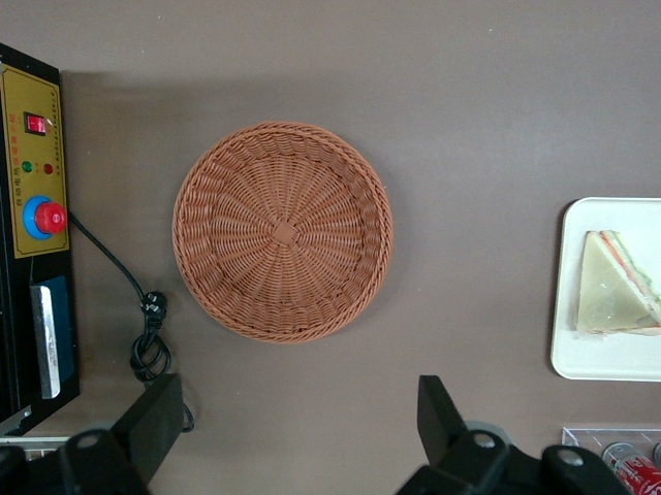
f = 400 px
Quick check: width of the round reddish-brown wicker basket at column 283, row 221? Tell me briefly. -> 29.1 cm wide.
